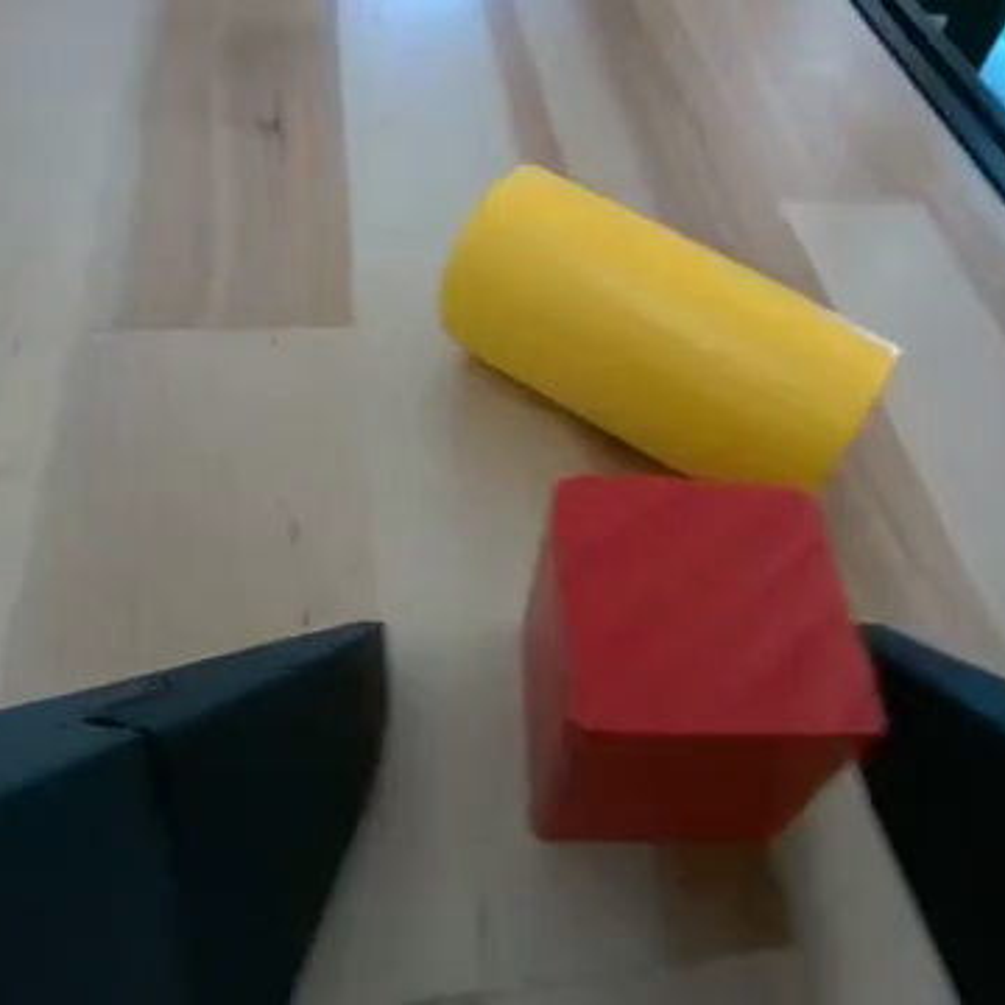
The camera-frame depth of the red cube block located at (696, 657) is 8 centimeters.
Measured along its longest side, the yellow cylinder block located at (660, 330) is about 6 centimeters.
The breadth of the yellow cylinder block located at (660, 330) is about 3 centimeters.
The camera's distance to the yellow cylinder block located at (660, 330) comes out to 12 centimeters.
